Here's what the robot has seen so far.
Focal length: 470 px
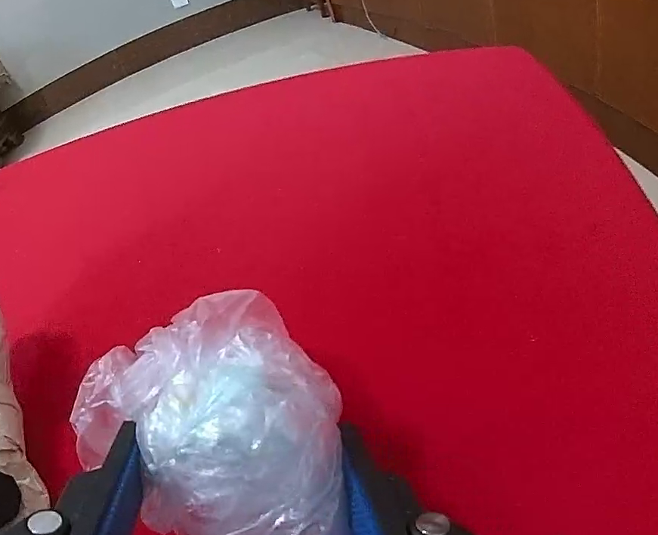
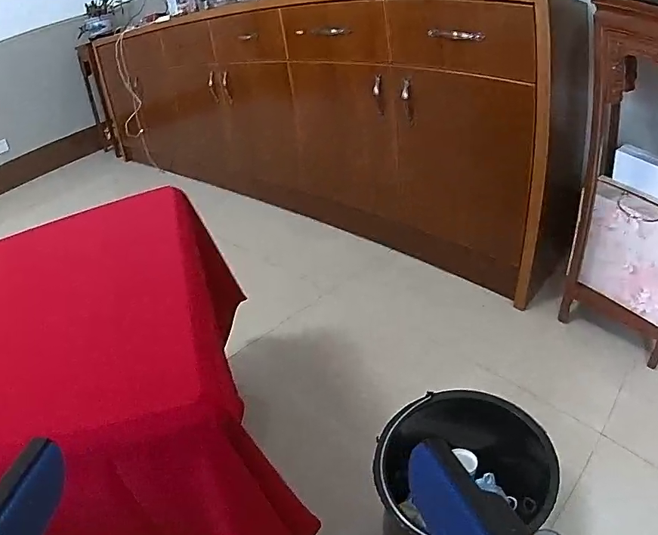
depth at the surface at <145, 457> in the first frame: 9.0 cm.
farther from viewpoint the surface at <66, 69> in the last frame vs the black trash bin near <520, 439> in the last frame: The surface at <66, 69> in the last frame.
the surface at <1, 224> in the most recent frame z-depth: 199.7 cm.
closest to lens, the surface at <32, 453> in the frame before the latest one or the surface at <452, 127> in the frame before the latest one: The surface at <32, 453> in the frame before the latest one.
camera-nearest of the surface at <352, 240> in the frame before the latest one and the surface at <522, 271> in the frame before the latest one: The surface at <522, 271> in the frame before the latest one.
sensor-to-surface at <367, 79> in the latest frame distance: 117.5 cm.
